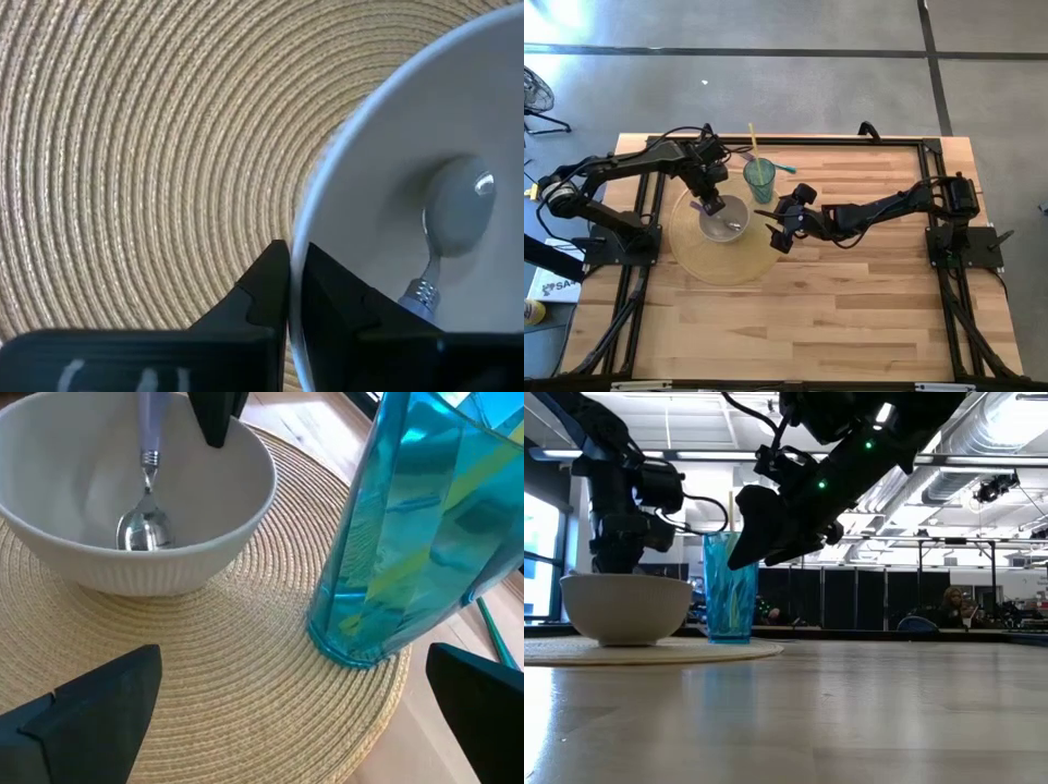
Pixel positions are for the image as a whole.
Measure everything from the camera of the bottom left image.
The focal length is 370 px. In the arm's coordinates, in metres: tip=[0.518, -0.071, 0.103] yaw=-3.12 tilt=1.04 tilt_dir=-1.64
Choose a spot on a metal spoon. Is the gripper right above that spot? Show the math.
Metal spoon: pixel (143, 526)
Where the gripper would land: (255, 756)
Error right in the picture ~ -0.082 m
Error up in the picture ~ 0.139 m
Picture right, in the arm's axes = (cos(yaw), sin(yaw)) = (cos(-3.12), sin(-3.12)) = (-1.000, -0.022)
Picture up, in the arm's axes = (-sin(yaw), cos(yaw)) = (0.022, -1.000)
Move = error right * picture right + error up * picture up = -0.082 * (-1.000, -0.022) + 0.139 * (0.022, -1.000) = (0.085, -0.137) m
Goal = tip + move = (0.518, -0.071) + (0.085, -0.137) = (0.603, -0.208) m
Distance to move = sqrt(0.085**2 + (-0.137)**2) = 0.161 m
Lined up (within 0.02 m)? 0.161 >= 0.02, so no
